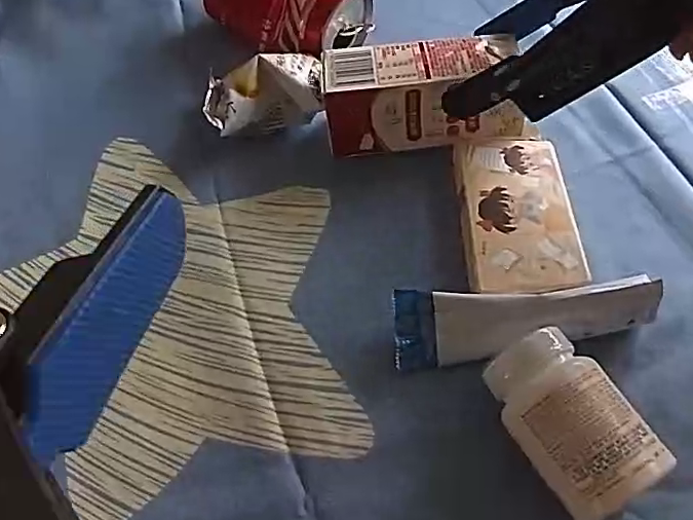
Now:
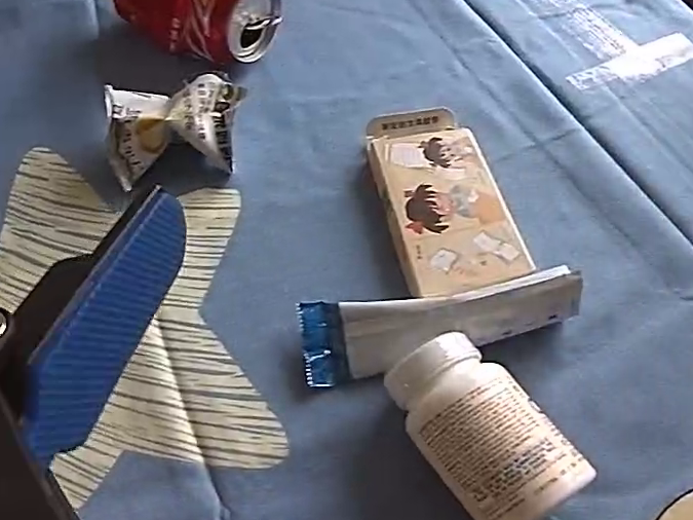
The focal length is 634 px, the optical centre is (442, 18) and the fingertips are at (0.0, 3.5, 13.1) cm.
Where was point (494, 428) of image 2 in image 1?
[597, 412]
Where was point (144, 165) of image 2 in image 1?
[232, 162]
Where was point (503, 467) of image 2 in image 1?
[606, 447]
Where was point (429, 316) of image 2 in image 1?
[518, 311]
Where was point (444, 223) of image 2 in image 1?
[512, 225]
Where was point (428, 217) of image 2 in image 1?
[498, 218]
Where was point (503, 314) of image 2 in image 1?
[587, 315]
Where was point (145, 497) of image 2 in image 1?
[225, 485]
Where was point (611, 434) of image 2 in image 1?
[680, 433]
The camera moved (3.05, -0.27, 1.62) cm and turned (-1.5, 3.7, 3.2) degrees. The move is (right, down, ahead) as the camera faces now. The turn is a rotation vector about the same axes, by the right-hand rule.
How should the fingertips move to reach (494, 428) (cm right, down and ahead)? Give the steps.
In image 1: (597, 412)
Lens distortion: too large to triangulate
Depth by eye ≈ 19.2 cm
Right of the camera ≈ 1.9 cm
Down from the camera ≈ 14.7 cm
Offset = (right, down, depth) − fingertips = (1.9, 14.7, 19.2) − (0.0, 3.5, 13.1) = (1.9, 11.2, 6.1) cm
Between the fingers? no
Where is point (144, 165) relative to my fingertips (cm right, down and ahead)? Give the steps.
In image 1: (232, 162)
Lens distortion: too large to triangulate
Depth by eye ≈ 31.0 cm
Right of the camera ≈ -16.2 cm
Down from the camera ≈ 8.0 cm
Offset = (right, down, depth) − fingertips = (-16.2, 8.0, 31.0) − (0.0, 3.5, 13.1) = (-16.2, 4.5, 17.9) cm
Between the fingers? no
